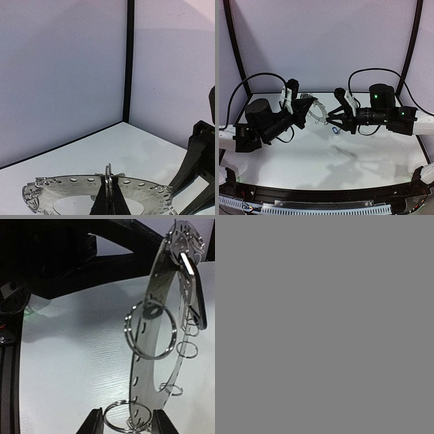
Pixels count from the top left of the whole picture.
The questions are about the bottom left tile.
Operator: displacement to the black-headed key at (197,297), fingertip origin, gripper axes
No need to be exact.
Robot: It's 3 centimetres right, 5 centimetres up and 3 centimetres forward.
